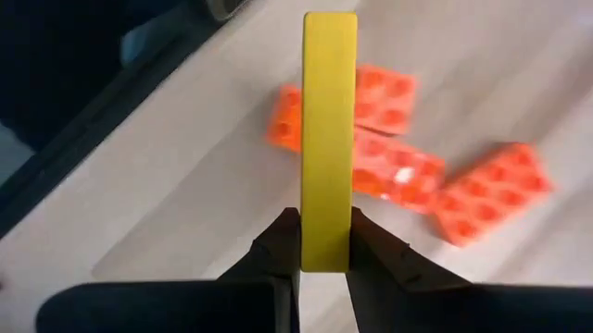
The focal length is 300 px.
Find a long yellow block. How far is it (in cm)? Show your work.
Pixel: (330, 139)
Endpoints: (301, 141), (353, 143)
Size in the image = √((353 − 301)² + (143 − 141)²) = 52 px
Actual size ≈ 1.5 cm
Distance = focal length × actual size / size in the image = 300 × 1.5 / 52 = 8.7 cm
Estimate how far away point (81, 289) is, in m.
0.033
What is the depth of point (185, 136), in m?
0.164
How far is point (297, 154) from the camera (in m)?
0.170
